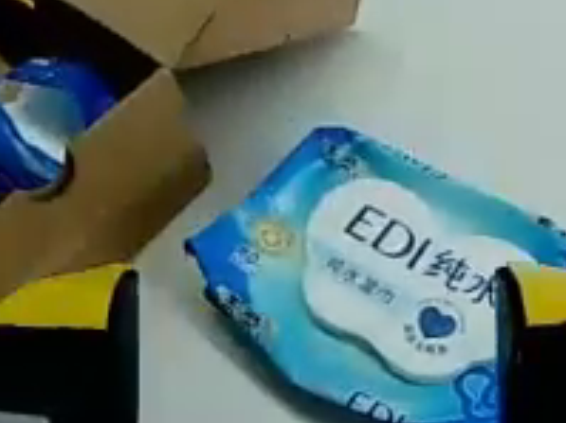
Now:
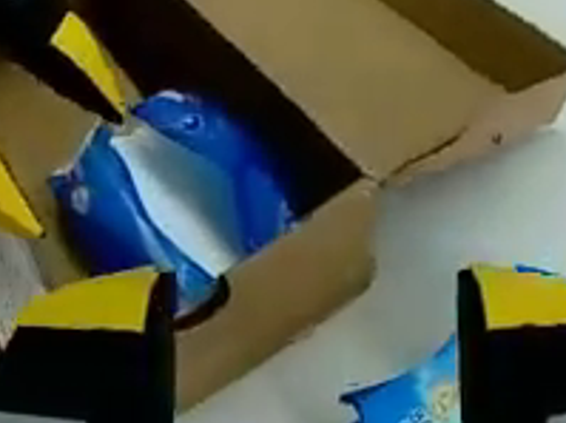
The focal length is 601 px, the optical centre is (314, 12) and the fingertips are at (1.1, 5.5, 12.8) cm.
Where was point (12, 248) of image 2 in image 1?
out of view
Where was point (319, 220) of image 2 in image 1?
[133, 103]
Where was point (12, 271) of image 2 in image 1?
out of view
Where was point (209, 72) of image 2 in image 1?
[65, 40]
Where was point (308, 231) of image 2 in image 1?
[125, 112]
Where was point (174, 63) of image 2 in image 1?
[40, 40]
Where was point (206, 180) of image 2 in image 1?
[64, 109]
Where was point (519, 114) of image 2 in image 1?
[305, 17]
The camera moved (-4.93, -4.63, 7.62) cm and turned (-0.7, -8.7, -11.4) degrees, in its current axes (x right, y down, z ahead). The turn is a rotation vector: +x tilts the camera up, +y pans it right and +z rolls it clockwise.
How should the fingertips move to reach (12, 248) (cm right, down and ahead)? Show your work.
In image 1: out of view, so can't triangulate
Depth ≈ 20.9 cm
Right of the camera ≈ -12.3 cm
Down from the camera ≈ 9.6 cm
Offset = (right, down, depth) - fingertips = (-12.3, 9.6, 20.9) - (1.1, 5.5, 12.8) = (-13.4, 4.1, 8.1) cm
Is that point where the fingertips would close? no
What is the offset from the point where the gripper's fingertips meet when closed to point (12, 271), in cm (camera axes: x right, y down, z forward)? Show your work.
In image 1: out of view, so can't triangulate
Depth ≈ 20.0 cm
Right of the camera ≈ -11.9 cm
Down from the camera ≈ 10.3 cm
Offset = (right, down, depth) - fingertips = (-11.9, 10.3, 20.0) - (1.1, 5.5, 12.8) = (-13.0, 4.8, 7.2) cm
Is that point where the fingertips would close? no
